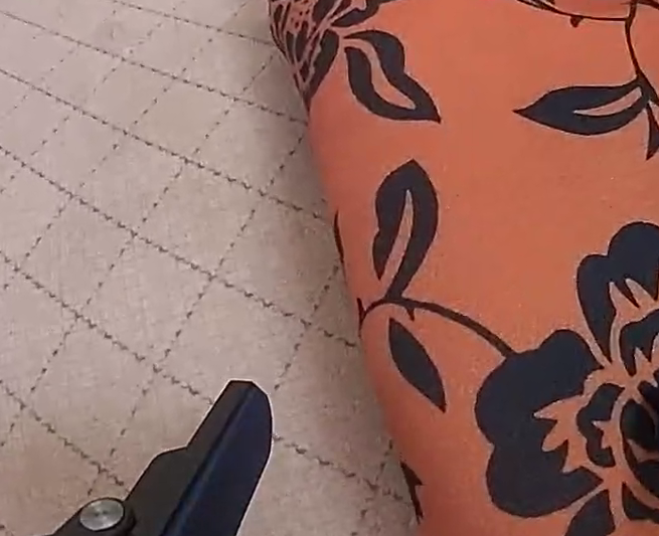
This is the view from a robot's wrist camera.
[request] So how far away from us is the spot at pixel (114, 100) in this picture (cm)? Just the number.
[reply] 24.7
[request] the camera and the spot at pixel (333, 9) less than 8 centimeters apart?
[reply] no
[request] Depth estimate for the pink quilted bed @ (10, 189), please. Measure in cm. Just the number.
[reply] 22.5
